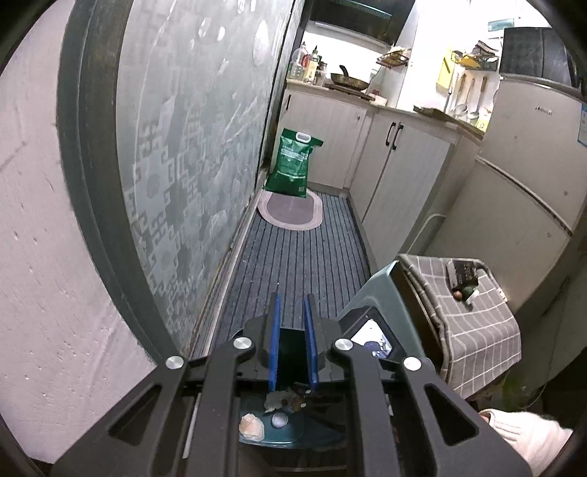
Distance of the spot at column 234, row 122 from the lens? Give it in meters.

Depth: 0.468 m.

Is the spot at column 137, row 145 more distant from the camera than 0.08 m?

yes

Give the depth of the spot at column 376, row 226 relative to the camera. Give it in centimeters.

Looks like 102.9 cm.

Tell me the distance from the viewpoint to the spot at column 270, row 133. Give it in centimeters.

140.8 cm or so.

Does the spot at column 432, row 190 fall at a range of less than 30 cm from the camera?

no

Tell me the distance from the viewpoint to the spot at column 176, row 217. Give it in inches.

I'd say 12.0 in.

